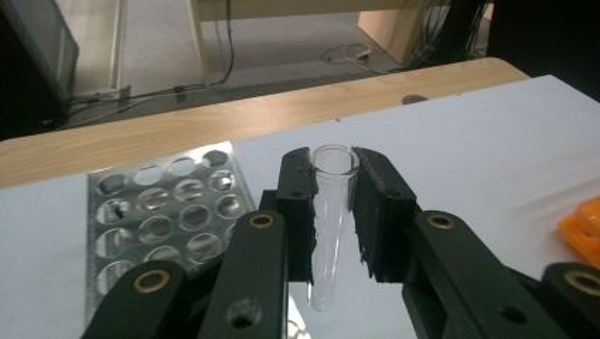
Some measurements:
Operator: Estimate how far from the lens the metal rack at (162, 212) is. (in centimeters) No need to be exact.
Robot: approx. 20 cm
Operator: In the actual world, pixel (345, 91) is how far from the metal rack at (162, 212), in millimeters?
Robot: approx. 348 mm
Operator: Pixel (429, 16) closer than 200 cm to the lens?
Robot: yes
